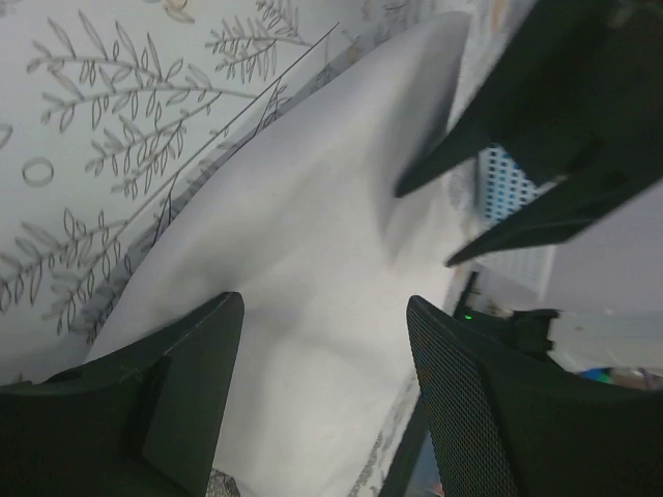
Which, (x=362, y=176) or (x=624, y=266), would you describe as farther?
(x=624, y=266)

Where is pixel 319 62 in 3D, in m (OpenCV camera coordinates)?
(-0.002, -0.082, 0.176)

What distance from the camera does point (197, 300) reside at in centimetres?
13.8

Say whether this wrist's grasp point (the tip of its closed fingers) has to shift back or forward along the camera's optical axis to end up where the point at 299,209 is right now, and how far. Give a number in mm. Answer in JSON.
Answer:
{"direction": "forward", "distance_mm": 20}

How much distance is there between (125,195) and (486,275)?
0.732m

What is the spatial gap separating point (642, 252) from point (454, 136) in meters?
0.690

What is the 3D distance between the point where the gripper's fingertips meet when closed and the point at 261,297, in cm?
3.0

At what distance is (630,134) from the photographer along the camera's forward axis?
0.603 ft

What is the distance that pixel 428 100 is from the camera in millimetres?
218

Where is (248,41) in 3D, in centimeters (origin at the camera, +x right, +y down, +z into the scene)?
(-2.6, -7.2, 13.8)

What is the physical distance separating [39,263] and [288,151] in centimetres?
9.2

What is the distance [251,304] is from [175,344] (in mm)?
72

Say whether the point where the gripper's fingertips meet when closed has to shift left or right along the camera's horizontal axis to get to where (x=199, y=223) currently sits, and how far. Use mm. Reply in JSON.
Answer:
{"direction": "left", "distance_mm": 38}

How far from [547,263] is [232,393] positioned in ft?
1.588

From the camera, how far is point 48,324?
0.099 metres

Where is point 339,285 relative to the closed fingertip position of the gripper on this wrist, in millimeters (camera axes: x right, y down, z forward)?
(9, -1, 57)

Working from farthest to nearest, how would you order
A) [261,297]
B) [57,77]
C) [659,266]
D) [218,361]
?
1. [659,266]
2. [261,297]
3. [218,361]
4. [57,77]

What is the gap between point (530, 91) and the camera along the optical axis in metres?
0.201

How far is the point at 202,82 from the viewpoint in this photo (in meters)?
0.125

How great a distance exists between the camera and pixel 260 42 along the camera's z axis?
14.3cm

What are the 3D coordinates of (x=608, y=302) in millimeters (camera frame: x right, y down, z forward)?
(558, 99, 785)

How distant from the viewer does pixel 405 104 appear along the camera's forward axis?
0.659ft

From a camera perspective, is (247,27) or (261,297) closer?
(247,27)

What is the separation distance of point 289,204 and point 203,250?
0.142 feet

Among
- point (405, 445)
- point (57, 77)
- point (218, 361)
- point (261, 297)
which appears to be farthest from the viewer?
point (405, 445)

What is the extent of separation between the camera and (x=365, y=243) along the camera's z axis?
219 mm

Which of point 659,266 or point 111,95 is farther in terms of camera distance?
point 659,266
